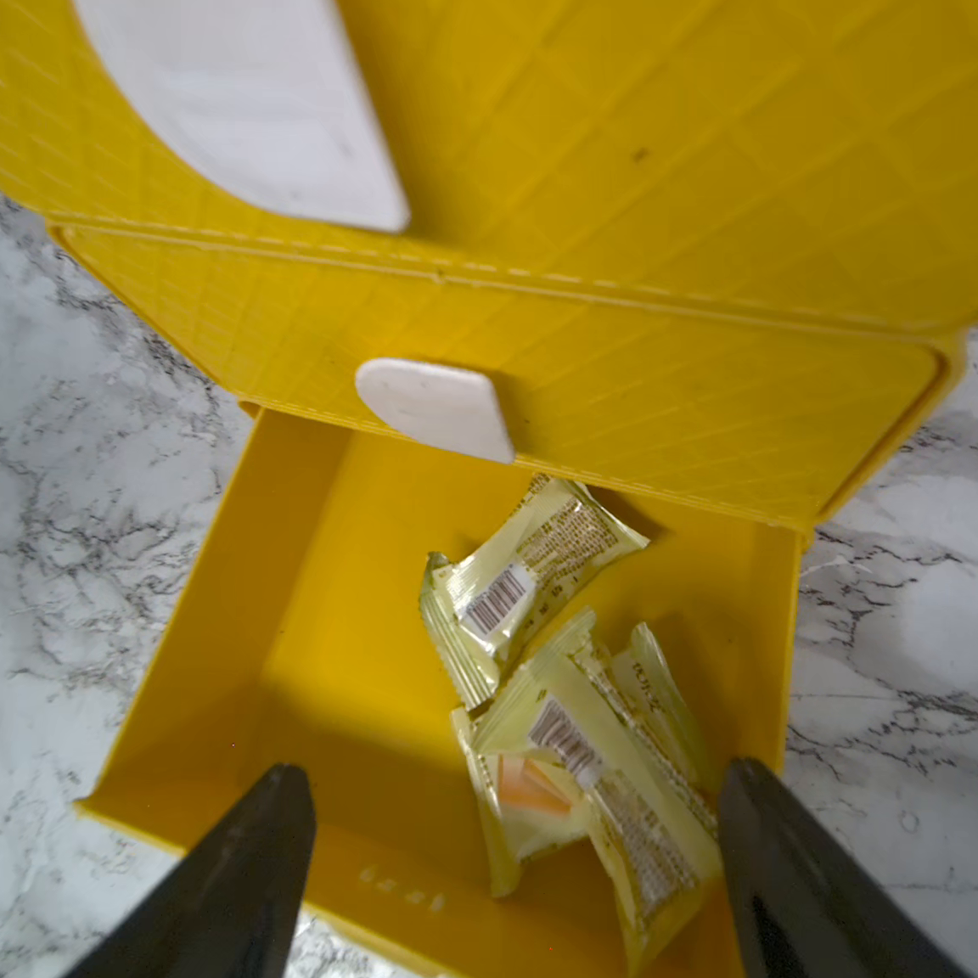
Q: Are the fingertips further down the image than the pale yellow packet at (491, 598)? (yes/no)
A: yes
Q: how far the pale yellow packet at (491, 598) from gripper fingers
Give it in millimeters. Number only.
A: 113
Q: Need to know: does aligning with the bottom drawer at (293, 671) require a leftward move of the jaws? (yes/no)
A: yes
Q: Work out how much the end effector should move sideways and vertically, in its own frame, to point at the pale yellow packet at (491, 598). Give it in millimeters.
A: 9 left / 42 down
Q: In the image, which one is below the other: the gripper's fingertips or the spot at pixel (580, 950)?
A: the spot at pixel (580, 950)
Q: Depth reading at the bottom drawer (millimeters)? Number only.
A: 236
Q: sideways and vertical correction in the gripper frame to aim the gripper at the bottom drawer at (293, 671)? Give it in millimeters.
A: 92 left / 85 down
